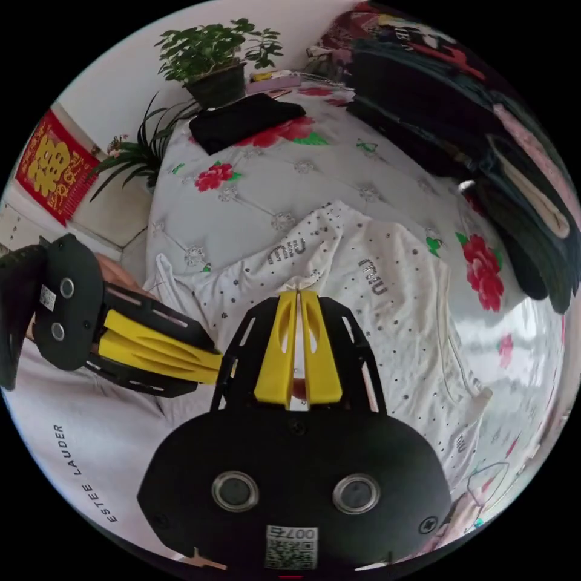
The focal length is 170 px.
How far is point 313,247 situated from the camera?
0.597 feet

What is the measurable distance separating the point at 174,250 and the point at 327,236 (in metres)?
0.215

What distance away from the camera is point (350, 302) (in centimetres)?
17.3

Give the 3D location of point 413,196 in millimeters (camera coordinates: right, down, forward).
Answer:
(196, -160, 203)

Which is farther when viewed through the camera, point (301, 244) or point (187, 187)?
point (187, 187)

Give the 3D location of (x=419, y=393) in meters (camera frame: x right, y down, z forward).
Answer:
(0.150, 0.114, 0.145)

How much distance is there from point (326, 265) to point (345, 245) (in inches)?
1.39

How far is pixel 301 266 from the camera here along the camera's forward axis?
0.594 feet

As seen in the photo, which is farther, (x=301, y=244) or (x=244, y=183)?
(x=244, y=183)

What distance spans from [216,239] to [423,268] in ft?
0.855

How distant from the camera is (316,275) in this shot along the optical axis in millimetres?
175

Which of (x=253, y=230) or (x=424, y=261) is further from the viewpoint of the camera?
(x=253, y=230)

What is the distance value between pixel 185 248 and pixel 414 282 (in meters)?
0.299

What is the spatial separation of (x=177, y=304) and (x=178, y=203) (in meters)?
0.190

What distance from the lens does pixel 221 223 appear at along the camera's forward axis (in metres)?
0.213

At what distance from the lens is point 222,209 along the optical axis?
0.219 meters

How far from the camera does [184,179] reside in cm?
24.5

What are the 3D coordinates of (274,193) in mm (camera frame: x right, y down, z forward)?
(-25, -145, 217)

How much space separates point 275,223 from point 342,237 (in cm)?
8.6

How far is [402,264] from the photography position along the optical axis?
0.530 ft

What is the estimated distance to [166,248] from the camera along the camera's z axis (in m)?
0.211
